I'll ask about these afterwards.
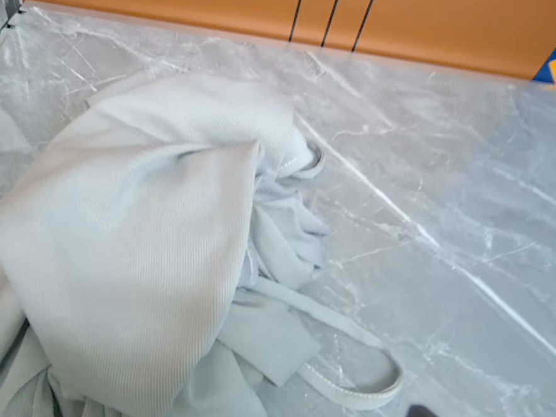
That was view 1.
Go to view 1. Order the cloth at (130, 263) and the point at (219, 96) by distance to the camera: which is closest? The cloth at (130, 263) is closer.
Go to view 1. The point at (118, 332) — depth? Close to 15.7 cm.
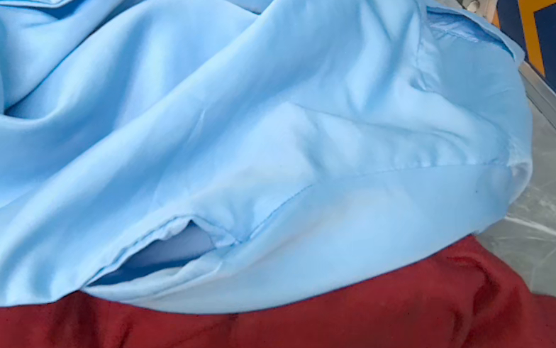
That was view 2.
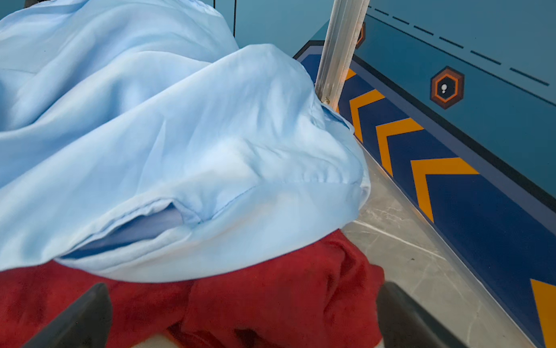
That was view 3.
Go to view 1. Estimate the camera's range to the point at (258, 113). The camera is 23.7 cm from the point at (258, 113).
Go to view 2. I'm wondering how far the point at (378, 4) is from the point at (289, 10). My estimate is 7.4 cm.
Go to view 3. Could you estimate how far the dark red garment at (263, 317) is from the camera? I'd say 16.7 cm.
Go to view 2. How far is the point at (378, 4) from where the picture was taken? Its depth is about 27.5 cm.
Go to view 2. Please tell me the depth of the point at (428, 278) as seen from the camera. The camera is 21.2 cm from the point at (428, 278).
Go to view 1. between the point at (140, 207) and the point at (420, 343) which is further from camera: Probably the point at (420, 343).
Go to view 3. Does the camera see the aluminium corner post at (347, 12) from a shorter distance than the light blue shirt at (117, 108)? no
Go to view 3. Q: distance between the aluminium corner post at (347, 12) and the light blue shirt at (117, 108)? ~44.2 cm
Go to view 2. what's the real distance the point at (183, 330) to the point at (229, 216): Around 6.1 cm, point to point.
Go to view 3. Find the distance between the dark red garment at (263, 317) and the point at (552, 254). The distance is about 28.4 cm.
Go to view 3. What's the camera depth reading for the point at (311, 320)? It's roughly 18.6 cm from the lens.
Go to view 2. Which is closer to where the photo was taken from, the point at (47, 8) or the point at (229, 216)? The point at (229, 216) is the nearer one.
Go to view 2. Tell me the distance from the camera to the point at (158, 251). Close to 17.2 cm.
